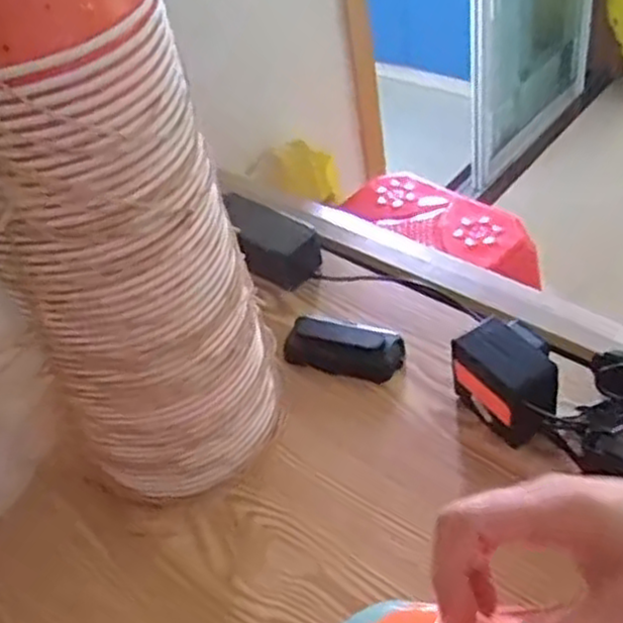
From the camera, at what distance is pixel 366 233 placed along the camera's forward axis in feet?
2.787

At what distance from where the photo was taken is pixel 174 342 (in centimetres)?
51.3

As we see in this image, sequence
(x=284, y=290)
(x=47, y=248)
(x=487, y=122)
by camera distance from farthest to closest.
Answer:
(x=487, y=122) → (x=284, y=290) → (x=47, y=248)

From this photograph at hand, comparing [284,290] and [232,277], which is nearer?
[232,277]

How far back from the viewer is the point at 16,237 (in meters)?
0.431

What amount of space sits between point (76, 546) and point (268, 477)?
0.501 ft

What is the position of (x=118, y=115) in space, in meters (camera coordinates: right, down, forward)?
(-0.100, -0.102, 0.408)

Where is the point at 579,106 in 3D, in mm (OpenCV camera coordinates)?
(829, -632, 2356)

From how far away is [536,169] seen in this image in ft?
8.040

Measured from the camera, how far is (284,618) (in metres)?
0.522

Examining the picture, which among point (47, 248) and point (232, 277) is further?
point (232, 277)

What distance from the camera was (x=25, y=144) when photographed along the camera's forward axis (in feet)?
1.293

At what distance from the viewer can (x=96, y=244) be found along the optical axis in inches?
17.61

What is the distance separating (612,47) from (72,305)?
7.339 ft

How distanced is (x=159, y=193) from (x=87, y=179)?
0.152 ft

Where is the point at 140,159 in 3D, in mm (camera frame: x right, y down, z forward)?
(-93, -83, 427)

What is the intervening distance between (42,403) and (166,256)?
0.615 feet

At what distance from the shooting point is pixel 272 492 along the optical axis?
0.603m

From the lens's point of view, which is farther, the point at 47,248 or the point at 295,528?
the point at 295,528

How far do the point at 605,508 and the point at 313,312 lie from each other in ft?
1.584

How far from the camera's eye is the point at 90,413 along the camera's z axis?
0.533 meters

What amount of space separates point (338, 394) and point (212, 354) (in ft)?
0.543

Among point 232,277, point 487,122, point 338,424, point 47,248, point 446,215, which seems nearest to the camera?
point 47,248
